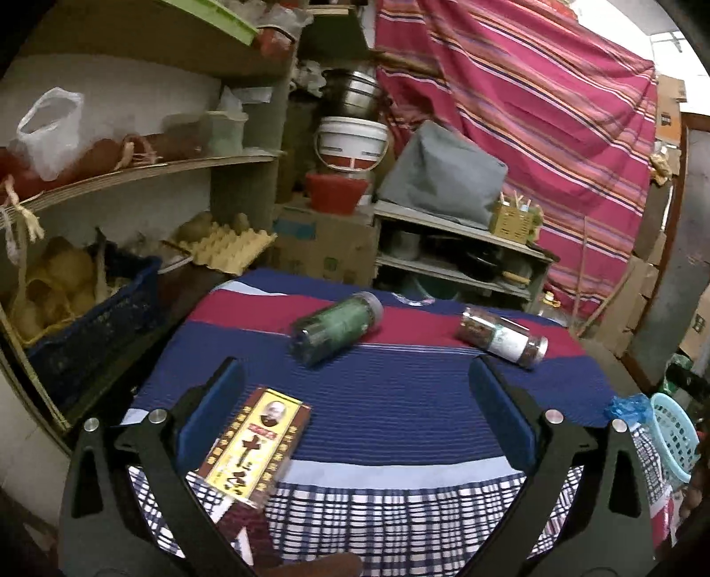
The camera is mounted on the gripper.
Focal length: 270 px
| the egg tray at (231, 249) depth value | 0.733 m |
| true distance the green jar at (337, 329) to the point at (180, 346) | 0.210 m |
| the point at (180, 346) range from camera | 0.298 m |
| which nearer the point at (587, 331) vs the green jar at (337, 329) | the green jar at (337, 329) |
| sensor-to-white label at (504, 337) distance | 0.360 m |
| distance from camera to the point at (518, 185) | 1.155 m |
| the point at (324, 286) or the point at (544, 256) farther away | the point at (544, 256) |
